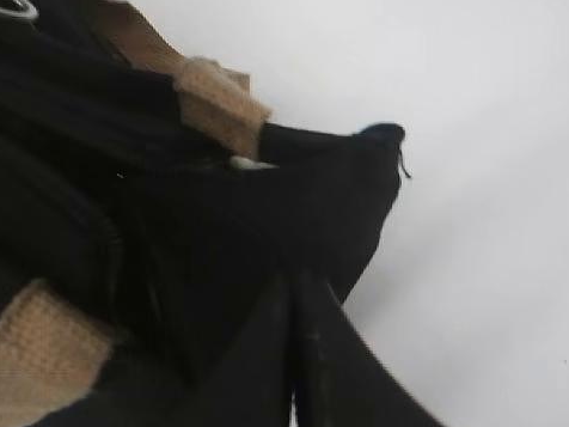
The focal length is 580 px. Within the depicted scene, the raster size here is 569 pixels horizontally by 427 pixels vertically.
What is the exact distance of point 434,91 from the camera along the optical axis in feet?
1.149

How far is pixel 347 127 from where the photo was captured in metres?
0.344

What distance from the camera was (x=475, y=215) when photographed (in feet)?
1.107

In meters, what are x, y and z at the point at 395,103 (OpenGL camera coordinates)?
(0.066, 0.066, -0.348)

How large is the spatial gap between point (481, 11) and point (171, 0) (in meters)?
0.190

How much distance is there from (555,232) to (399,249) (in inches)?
3.60

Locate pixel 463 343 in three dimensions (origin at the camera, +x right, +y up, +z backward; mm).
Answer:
(99, -72, -324)

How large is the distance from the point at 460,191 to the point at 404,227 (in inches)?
1.58

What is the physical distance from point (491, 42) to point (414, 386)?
0.690 feet

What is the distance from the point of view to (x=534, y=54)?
356 mm

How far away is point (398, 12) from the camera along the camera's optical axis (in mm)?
358

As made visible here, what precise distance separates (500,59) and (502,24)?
0.075 ft

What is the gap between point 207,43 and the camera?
0.352 metres

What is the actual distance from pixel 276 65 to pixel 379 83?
63mm

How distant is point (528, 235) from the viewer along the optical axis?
336 mm

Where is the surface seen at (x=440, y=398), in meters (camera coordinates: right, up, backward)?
(0.085, -0.100, -0.319)

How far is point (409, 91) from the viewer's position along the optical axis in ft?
1.148

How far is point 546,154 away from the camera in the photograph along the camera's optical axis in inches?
13.59
